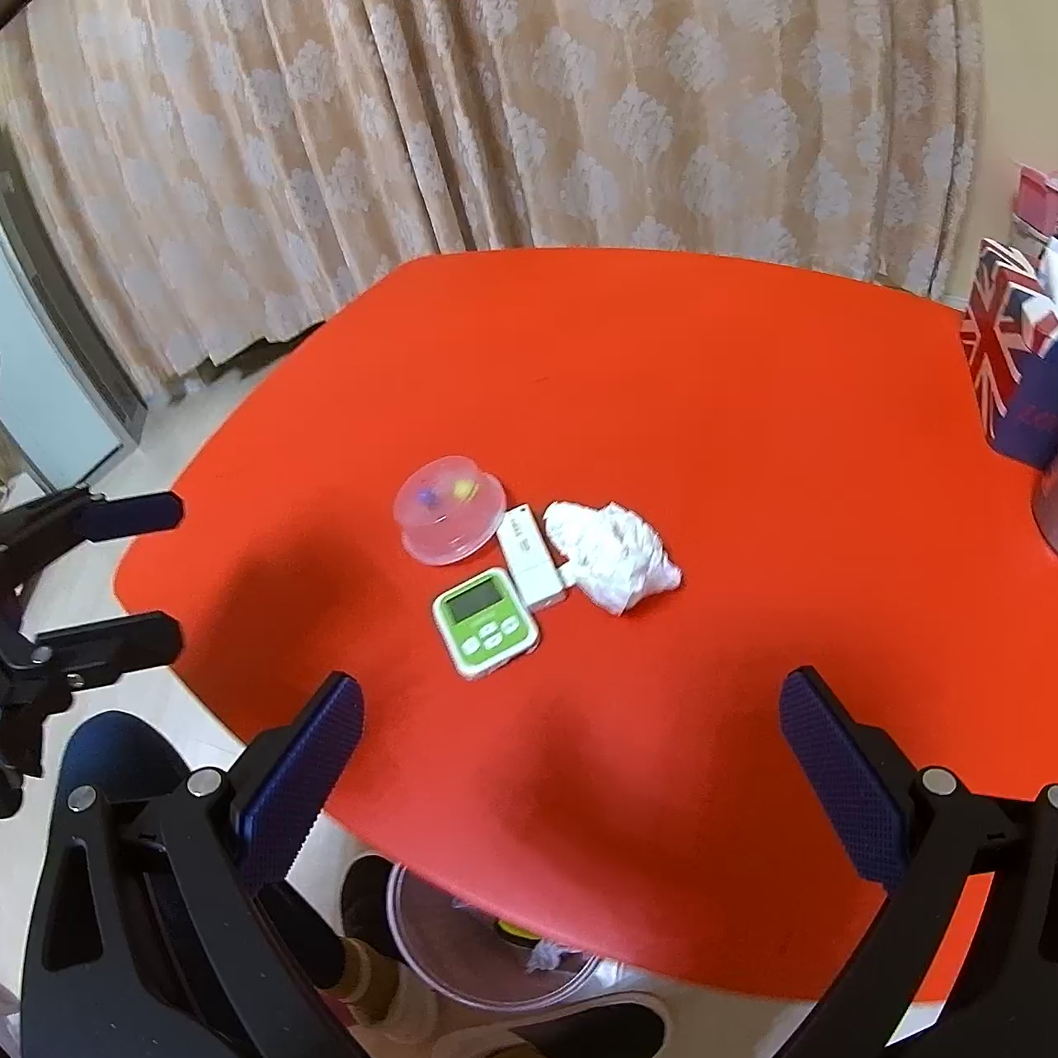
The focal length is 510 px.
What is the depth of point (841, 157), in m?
0.761
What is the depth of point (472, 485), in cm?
25.0
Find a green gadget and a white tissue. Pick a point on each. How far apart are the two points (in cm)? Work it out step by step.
Green gadget: pixel (483, 619), depth ~ 22.8 cm
White tissue: pixel (616, 556), depth ~ 20.9 cm
Difference in the image plane ~ 6.6 cm
Depth difference = 22.8 - 20.9 = 1.9 cm
Total distance = sqrt(difference in the image plane**2 + depth difference**2) = sqrt(6.6**2 + 1.9**2) = 6.9 cm
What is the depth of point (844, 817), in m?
0.074
